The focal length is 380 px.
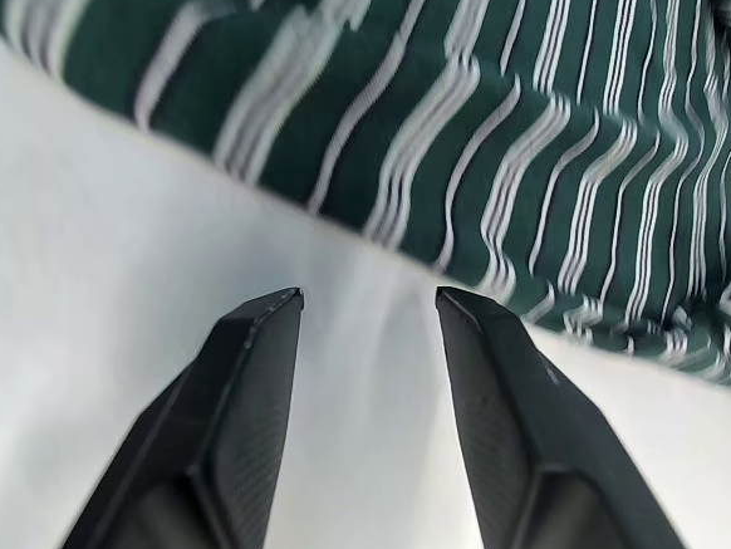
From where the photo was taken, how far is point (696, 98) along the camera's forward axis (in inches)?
7.18

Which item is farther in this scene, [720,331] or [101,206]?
[720,331]

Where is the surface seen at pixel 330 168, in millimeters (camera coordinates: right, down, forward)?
(-9, -28, 102)

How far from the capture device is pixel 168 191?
0.093 m

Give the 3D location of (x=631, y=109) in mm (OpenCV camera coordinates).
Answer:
(105, -65, 157)

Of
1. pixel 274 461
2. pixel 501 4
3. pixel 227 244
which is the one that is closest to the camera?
pixel 274 461

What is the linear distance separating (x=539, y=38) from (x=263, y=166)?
0.110m

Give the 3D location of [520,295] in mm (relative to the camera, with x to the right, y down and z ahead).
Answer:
(52, 7, 131)

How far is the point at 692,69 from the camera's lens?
184 mm

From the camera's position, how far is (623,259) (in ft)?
0.497

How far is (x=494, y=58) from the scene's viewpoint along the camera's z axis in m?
0.126

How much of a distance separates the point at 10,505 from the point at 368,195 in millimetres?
107

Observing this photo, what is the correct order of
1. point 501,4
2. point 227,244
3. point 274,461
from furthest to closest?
1. point 501,4
2. point 227,244
3. point 274,461

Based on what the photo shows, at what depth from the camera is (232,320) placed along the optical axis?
0.072 m

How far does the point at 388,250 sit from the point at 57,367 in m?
0.085

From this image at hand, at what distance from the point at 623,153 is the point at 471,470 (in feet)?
0.468

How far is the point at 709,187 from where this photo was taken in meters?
0.180

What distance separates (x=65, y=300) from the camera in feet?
0.272

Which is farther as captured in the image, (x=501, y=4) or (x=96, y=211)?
(x=501, y=4)

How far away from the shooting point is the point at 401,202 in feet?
0.357

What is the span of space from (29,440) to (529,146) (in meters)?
0.159

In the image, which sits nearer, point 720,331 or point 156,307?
point 156,307
